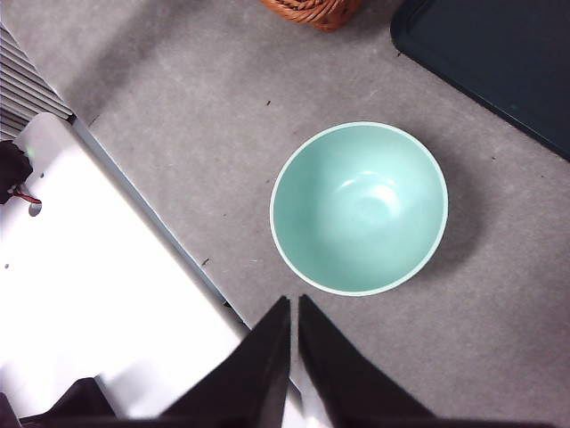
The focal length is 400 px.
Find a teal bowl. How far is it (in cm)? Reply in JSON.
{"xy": [358, 208], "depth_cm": 32.1}
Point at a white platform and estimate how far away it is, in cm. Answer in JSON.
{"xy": [90, 295], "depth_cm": 39.2}
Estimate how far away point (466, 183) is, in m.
0.303
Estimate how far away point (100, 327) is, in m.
0.379
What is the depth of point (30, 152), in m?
0.470
